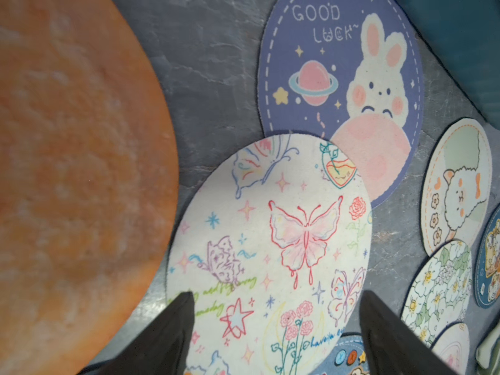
How far left or right should I steer the arm to line up with the rabbit coaster at pixel column 342, row 81 (cm)? Answer: To line the gripper up with the rabbit coaster at pixel column 342, row 81, it needs to move 5.5 cm right.
Move the jaws to point at the orange coaster at pixel column 66, row 194: how far each way (cm)? Answer: The planar move that aligns the end effector with the orange coaster at pixel column 66, row 194 is 8.9 cm left and 4.3 cm up.
I want to know the distance between the gripper fingertips and the butterfly coaster at pixel column 271, row 243. Measure in cm. Answer: The gap between the jaw tips and the butterfly coaster at pixel column 271, row 243 is about 5.6 cm.
